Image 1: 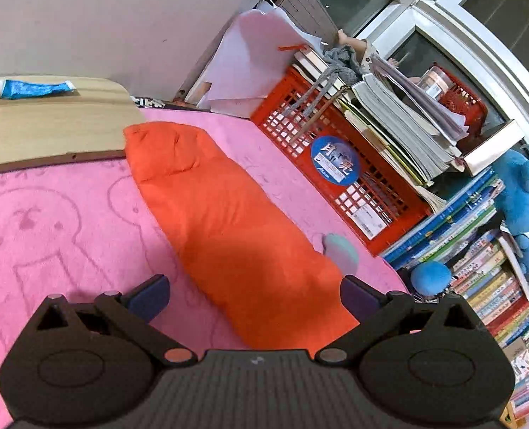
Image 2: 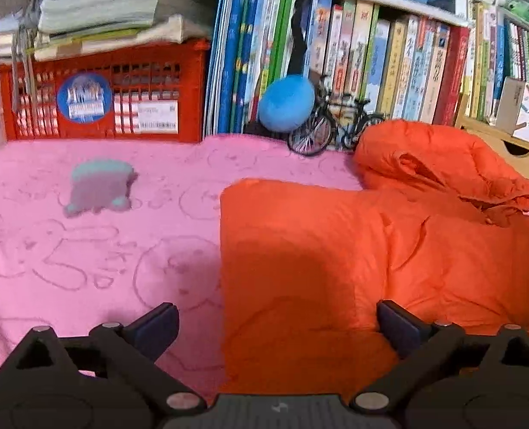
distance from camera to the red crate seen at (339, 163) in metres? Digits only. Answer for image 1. 0.458
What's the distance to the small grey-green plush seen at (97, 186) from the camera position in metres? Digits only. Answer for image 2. 0.264
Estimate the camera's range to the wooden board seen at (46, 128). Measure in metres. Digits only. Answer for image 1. 0.131
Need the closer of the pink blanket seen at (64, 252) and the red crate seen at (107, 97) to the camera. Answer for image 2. pink blanket
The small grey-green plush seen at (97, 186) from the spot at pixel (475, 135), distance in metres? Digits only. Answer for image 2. 0.474
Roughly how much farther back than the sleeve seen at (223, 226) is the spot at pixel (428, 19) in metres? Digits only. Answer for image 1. 0.285
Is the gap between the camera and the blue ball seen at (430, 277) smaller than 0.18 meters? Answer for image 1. no
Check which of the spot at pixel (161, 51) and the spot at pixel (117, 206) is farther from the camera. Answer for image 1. spot at pixel (161, 51)
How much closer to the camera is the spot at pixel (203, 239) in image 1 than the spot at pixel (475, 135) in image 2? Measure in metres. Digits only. 0.209
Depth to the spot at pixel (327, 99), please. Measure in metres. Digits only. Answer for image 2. 0.419
